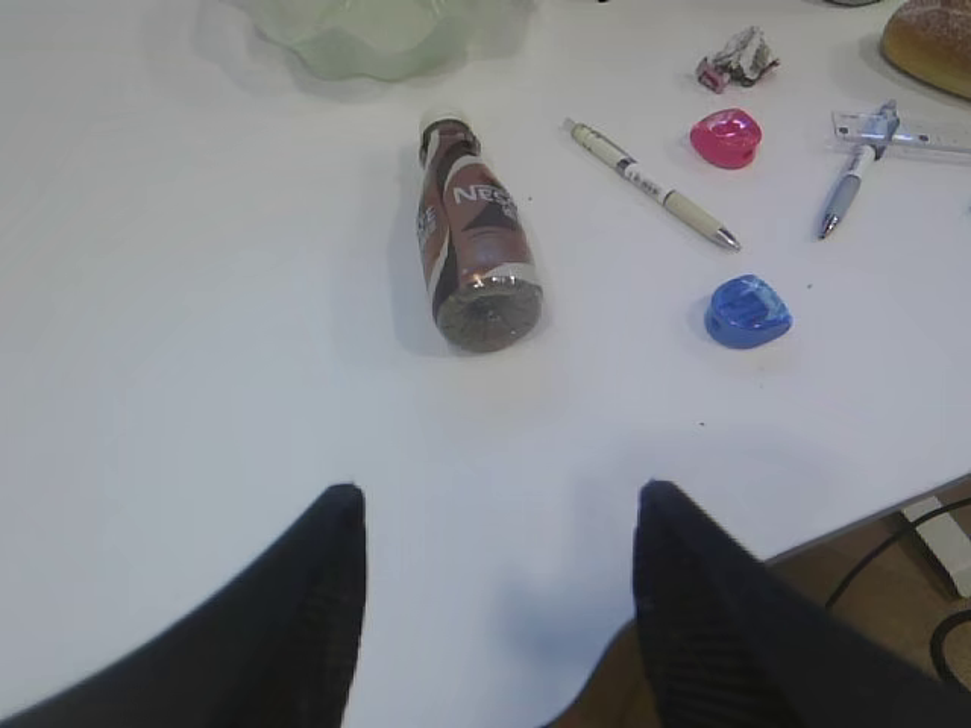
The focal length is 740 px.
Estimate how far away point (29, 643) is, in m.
0.316
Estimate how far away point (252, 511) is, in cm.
35.0
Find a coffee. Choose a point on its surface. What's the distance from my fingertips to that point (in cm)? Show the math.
Where the fingertips would meet: pixel (501, 536), depth ≈ 12.0 cm
Coffee: pixel (472, 241), depth ≈ 36.9 cm
Ahead = object depth − fingertip depth = 36.9 − 12.0 = 24.9 cm
Right of the fingertips ≈ -1.0 cm
Down from the fingertips ≈ -8.0 cm
Straight-line distance = √(ahead² + right² + down²) = √(24.9² + (-1.0)² + (-8.0)²) = 26.2 cm
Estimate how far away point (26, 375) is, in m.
0.393
